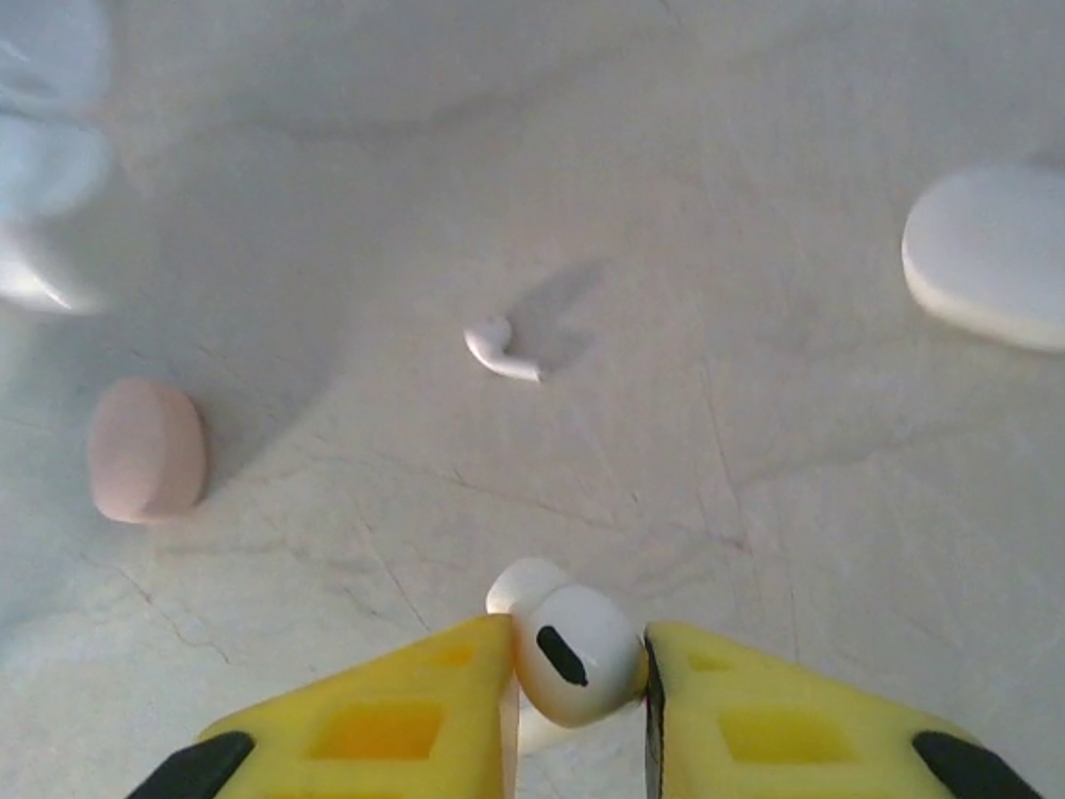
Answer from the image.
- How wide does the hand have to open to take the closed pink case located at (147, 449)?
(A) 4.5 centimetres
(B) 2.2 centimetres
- A
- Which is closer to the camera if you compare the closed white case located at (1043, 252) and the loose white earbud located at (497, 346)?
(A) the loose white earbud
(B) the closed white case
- B
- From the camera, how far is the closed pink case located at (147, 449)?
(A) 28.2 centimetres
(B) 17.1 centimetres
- A
